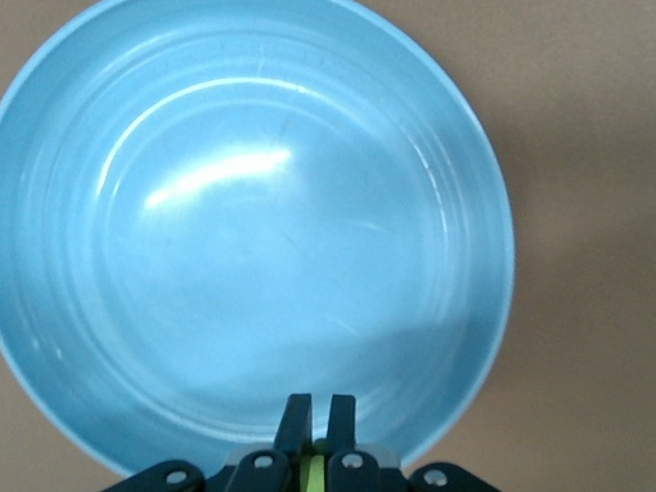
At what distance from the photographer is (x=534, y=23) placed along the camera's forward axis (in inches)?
7.11

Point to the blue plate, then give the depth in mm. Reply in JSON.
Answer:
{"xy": [130, 197], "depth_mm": 204}

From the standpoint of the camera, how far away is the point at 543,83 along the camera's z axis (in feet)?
0.603

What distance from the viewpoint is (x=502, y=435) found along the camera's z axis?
211mm

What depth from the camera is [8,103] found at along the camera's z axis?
0.178 metres

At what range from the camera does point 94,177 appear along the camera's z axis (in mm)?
201

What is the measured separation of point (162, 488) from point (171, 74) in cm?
14.5

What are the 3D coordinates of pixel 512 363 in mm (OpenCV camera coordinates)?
(78, 50, 205)

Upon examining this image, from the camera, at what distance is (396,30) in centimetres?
16.0

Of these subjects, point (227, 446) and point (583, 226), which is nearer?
point (583, 226)

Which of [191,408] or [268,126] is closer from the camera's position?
[268,126]

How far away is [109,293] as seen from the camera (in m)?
0.212

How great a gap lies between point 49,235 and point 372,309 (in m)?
0.132

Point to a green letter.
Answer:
[315, 487]

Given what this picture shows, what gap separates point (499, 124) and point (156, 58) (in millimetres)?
131

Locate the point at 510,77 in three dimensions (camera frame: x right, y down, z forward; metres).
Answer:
(0.069, -0.063, 0.185)

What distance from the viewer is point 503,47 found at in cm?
18.3

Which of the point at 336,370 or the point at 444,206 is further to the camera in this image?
the point at 336,370

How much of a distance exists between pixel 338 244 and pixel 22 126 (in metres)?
0.124
